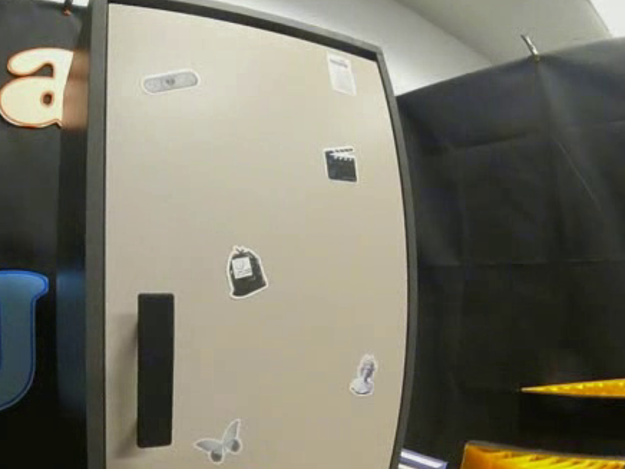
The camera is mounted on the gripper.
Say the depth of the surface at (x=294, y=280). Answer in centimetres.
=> 44.7 centimetres
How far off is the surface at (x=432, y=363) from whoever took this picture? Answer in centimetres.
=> 136.6 centimetres
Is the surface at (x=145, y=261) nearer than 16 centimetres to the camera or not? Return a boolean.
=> false
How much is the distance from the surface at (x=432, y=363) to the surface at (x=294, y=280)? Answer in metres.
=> 1.078 metres
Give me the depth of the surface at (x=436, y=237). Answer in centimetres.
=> 142.5 centimetres
